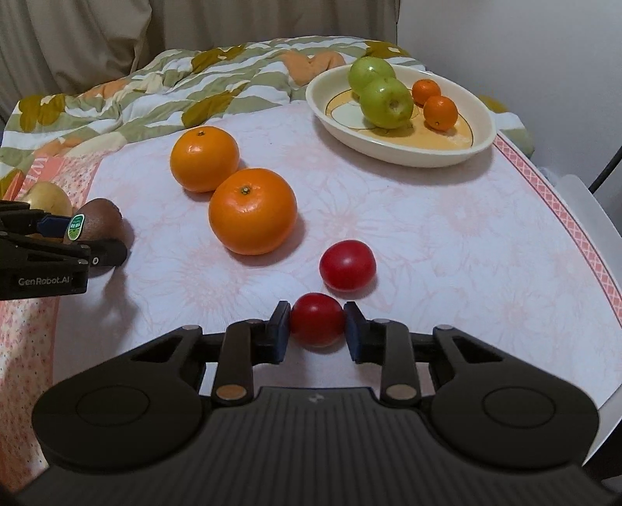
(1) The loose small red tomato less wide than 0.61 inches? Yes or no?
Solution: No.
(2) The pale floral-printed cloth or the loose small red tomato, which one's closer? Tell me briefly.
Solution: The closer one is the loose small red tomato.
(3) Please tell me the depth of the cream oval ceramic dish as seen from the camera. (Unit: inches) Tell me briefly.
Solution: Depth: 10.1 inches.
